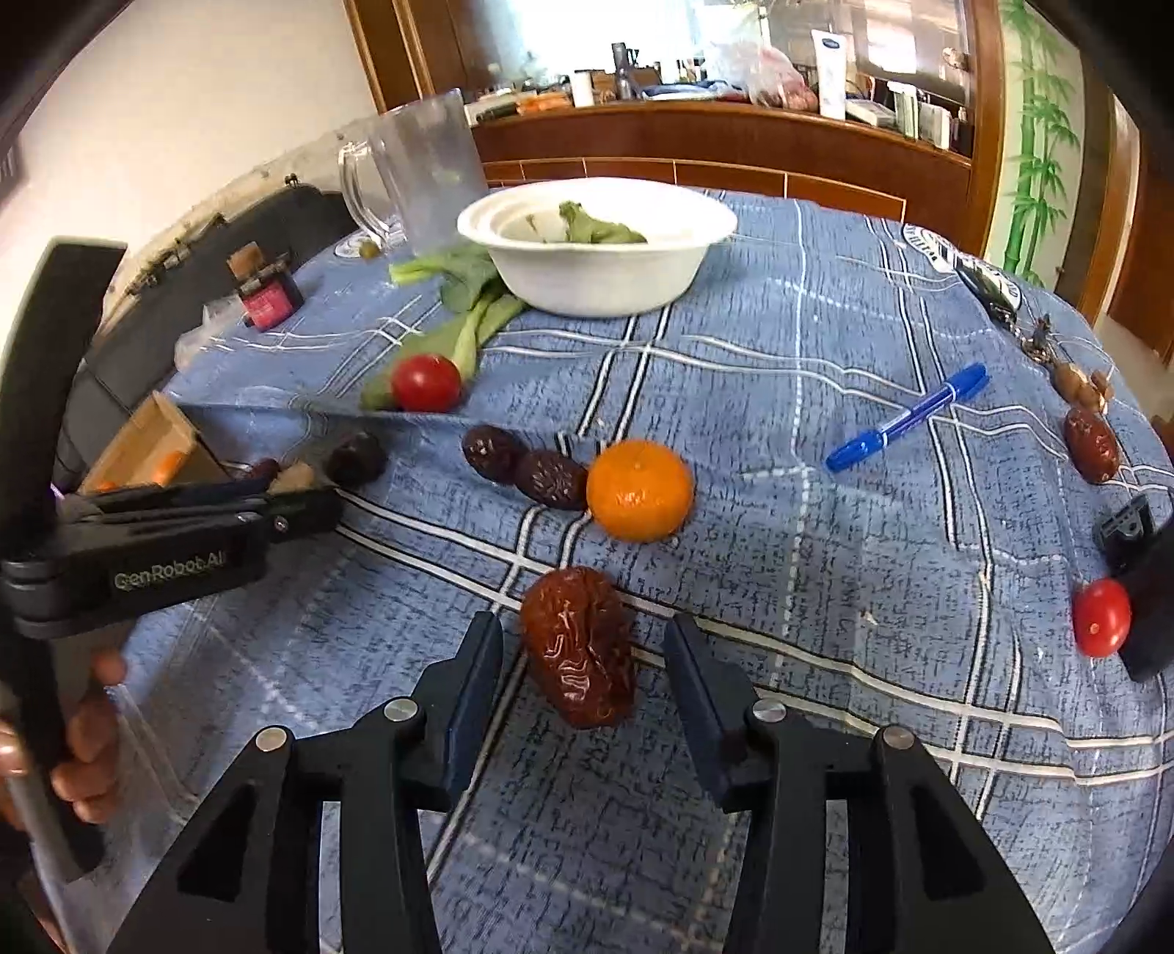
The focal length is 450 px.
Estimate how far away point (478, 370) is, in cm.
21.8
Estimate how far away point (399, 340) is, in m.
0.25
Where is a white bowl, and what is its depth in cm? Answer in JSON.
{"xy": [577, 279], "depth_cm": 19.4}
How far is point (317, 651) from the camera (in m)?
0.14
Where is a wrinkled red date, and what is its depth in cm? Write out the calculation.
Position in the image: (577, 630)
Edge pixels: (529, 653), (629, 642)
Apparent span = √((629 - 529)² + (653 - 642)²) = 101 px
Real span ≈ 2.7 cm
Distance = focal length · real span / apparent span = 450 · 2.7 / 101 = 12.0 cm
